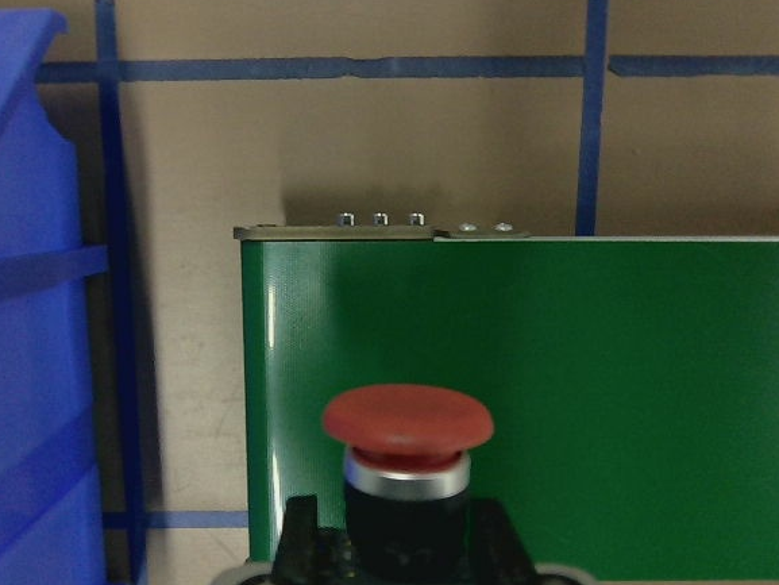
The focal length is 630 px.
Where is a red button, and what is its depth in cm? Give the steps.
Location: (388, 420)
Opposite edges: (324, 420), (493, 424)
Span in pixels = √((493 − 324)² + (424 − 420)²) = 169 px
Physical span ≈ 4.0 cm
Depth = focal length × physical span ÷ span in pixels = 630 × 4.0 ÷ 169 = 14.9 cm
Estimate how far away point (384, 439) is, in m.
0.141
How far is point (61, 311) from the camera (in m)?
0.293
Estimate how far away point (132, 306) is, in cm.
32.8
